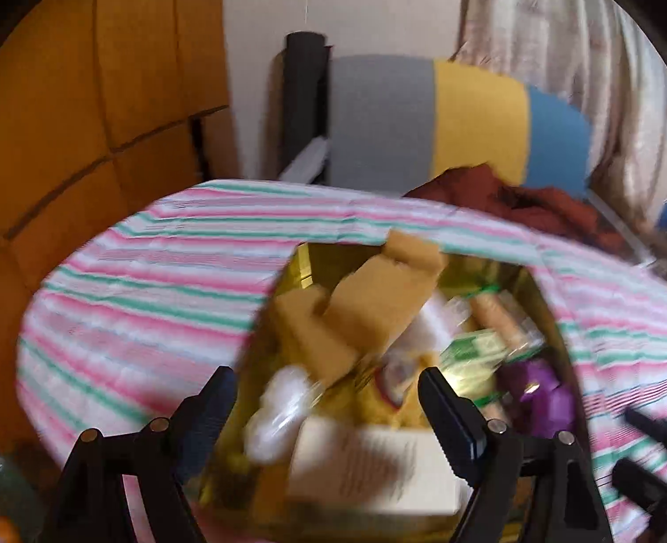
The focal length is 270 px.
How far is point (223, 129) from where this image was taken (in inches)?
41.56

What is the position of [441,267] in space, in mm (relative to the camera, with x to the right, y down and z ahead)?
(105, -5, 250)

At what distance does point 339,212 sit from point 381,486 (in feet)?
1.31

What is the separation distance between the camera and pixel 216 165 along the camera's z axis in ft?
3.48

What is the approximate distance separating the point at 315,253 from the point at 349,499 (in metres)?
0.25

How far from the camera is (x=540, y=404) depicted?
14.0 centimetres

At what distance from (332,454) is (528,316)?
0.819 feet

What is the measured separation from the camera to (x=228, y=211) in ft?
1.57

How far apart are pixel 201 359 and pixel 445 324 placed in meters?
0.24

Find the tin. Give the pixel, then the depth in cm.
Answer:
(301, 259), 30.1 cm

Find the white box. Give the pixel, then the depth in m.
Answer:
(377,467), 0.118 m

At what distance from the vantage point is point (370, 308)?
18.0 cm

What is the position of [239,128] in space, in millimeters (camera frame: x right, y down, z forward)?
(-468, -734, 1183)

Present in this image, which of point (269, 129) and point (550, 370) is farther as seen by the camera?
point (269, 129)

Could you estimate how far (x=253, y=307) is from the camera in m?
0.29

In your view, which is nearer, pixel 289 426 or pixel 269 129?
pixel 289 426

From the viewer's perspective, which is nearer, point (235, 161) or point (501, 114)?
point (501, 114)

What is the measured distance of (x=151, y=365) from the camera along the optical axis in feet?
0.75

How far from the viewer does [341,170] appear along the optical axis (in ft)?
3.14
